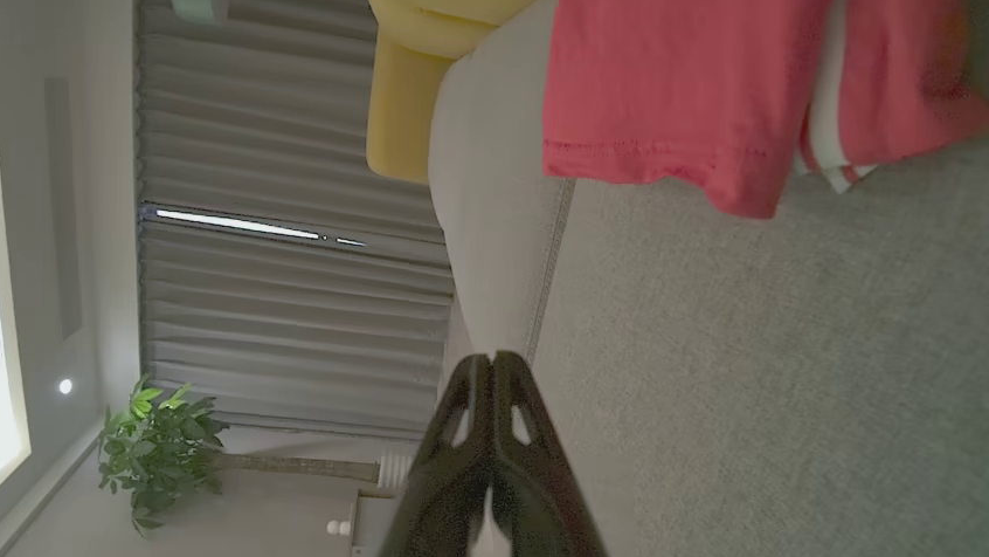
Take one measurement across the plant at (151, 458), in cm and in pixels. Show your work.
Physical size ≈ 72.3 cm
Opposite edges: (112, 492), (210, 409)
Size in the image = √((210 - 112)² + (492 - 409)²) = 128 px
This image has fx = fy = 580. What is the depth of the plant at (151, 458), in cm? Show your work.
Distance from the camera = focal length · physical size / size in the image = 580 · 72.3 / 128 = 327.6 cm
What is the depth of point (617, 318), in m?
0.28
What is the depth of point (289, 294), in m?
3.86
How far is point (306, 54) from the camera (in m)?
3.32
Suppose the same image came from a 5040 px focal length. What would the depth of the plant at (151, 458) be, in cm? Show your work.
Distance from the camera = focal length · physical size / size in the image = 5040 · 72.3 / 128 = 2846.8 cm
